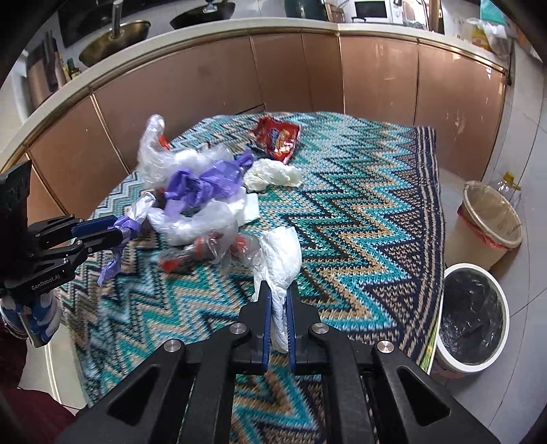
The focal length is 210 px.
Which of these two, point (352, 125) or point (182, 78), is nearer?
point (352, 125)

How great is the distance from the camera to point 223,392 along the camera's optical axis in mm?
49

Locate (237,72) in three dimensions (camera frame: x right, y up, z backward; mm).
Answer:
(-148, 575, -586)

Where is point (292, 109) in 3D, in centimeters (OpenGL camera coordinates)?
(6.5, 56.8, -85.6)

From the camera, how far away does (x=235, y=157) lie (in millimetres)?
335

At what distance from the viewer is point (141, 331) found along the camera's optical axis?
0.513 feet

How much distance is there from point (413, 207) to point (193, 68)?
707 mm

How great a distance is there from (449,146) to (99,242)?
1275 mm

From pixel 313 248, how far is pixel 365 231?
0.181ft

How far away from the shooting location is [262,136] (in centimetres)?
29.8

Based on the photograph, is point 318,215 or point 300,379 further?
point 318,215

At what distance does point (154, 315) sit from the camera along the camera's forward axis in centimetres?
16.7

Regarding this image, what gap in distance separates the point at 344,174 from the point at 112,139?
0.629m

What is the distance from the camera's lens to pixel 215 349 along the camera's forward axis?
0.066 meters

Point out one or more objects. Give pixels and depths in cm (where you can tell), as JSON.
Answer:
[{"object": "red snack wrapper", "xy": [279, 137], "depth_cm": 30.2}, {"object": "oil bottle", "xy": [509, 186]}, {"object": "white tissue", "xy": [280, 253], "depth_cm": 12.1}, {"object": "zigzag-patterned tablecloth", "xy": [359, 205], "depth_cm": 21.9}, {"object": "black liner", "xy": [472, 314]}]

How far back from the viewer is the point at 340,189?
9.53 inches

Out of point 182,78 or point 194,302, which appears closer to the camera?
point 194,302

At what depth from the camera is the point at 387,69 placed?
0.723 metres
